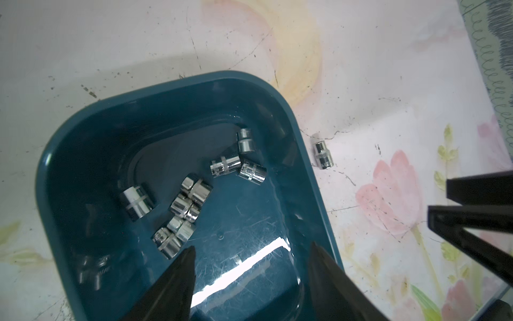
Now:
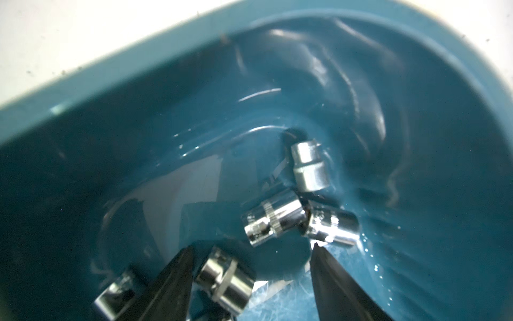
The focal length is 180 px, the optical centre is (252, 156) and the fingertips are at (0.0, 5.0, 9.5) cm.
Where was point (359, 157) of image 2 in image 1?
[269, 140]
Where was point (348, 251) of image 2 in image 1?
[259, 184]
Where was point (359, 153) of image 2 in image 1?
[269, 138]
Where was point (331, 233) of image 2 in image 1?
[252, 175]
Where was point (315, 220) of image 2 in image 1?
[244, 167]
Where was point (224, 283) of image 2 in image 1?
[195, 187]
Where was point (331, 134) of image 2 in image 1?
[257, 126]
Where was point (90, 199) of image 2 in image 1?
[131, 142]
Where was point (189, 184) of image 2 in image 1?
[184, 143]
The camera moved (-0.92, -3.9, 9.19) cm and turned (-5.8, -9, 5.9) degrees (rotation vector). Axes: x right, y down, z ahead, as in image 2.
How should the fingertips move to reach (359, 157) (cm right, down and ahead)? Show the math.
Match in image 1: (269, 140)
Lens distortion: small
Corrected for the turn = (269, 140) rotated by (5.8, 9, -5.9) degrees = (296, 117)
Shift in x = 296 - 359 = -63 px
Pixels from centre = 296 - 252 = 44 px
Depth = (focal length × move right - pixels from centre × move ahead) / shift = (180 × (-0.92) - 44 × 9.19) / (-63) = (-165.6 - 404.36) / (-63) = -569.96 / (-63) = 9.0 cm
Right of the camera = (x - centre x) × depth / focal length = (359 - 252) × 9.0 / 180 = 5.3 cm
Down from the camera = (y - centre y) × depth / focal length = (157 - 156) × 9.0 / 180 = 0.1 cm
From the fingertips = (right, down, depth) - fingertips = (5.3, 0.1, 9.0) - (0.0, 5.0, 9.5) = (5.3, -4.9, -0.5) cm
Between the fingers? no
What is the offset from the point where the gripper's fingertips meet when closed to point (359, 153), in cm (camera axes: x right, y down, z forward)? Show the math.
Match in image 1: (269, 138)
Lens distortion: small
Corrected for the turn = (269, 138) rotated by (5.8, 9, -5.9) degrees = (296, 115)
Shift in x = 296 - 359 = -63 px
Pixels from centre = 296 - 252 = 44 px
Depth = (focal length × move right - pixels from centre × move ahead) / shift = (180 × (-0.92) - 44 × 9.19) / (-63) = (-165.6 - 404.36) / (-63) = -569.96 / (-63) = 9.0 cm
Right of the camera = (x - centre x) × depth / focal length = (359 - 252) × 9.0 / 180 = 5.3 cm
Down from the camera = (y - centre y) × depth / focal length = (153 - 156) × 9.0 / 180 = -0.1 cm
From the fingertips = (right, down, depth) - fingertips = (5.3, -0.1, 9.0) - (0.0, 5.0, 9.5) = (5.3, -5.1, -0.5) cm
Between the fingers? no
